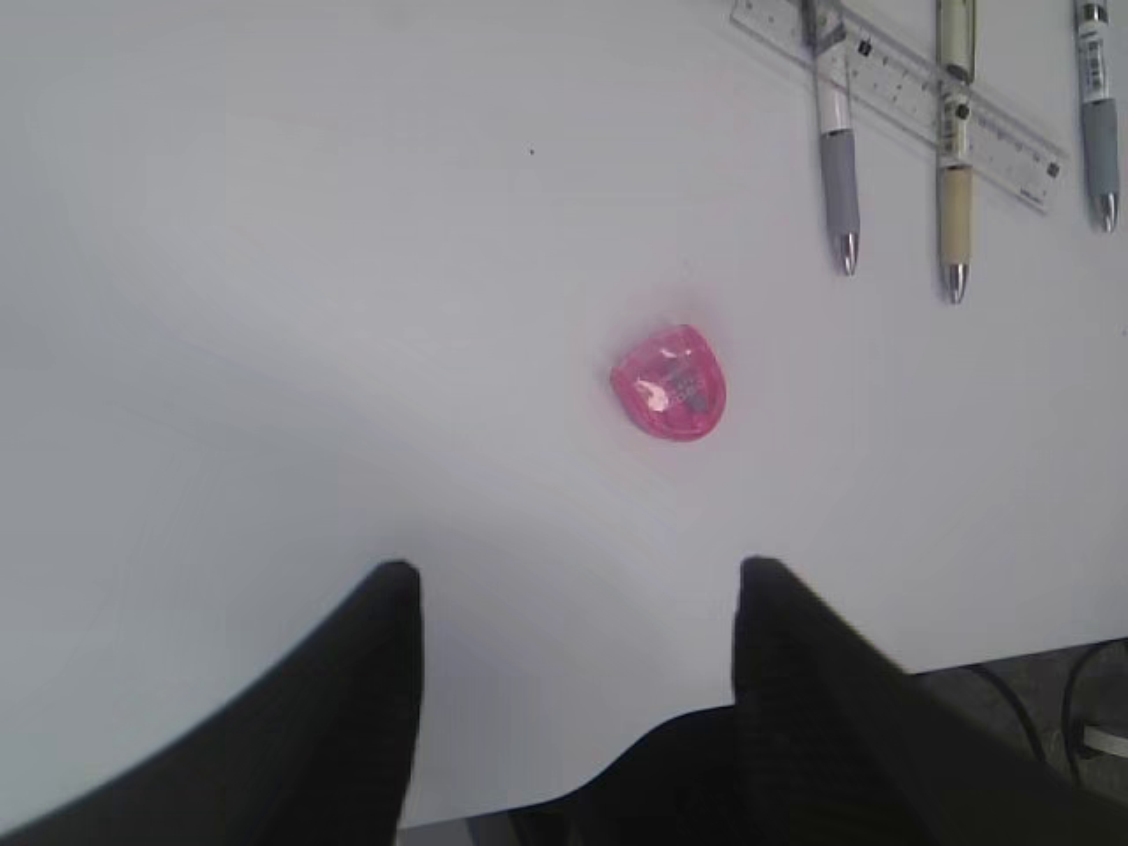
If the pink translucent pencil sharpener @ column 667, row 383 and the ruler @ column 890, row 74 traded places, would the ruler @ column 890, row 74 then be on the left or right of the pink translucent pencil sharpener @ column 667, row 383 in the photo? left
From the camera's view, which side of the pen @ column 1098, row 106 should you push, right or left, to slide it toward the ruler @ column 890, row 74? right
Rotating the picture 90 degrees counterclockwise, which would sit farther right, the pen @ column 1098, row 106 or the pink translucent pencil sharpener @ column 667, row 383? the pink translucent pencil sharpener
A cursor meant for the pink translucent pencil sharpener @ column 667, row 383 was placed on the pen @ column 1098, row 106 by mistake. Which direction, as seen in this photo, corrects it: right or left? left
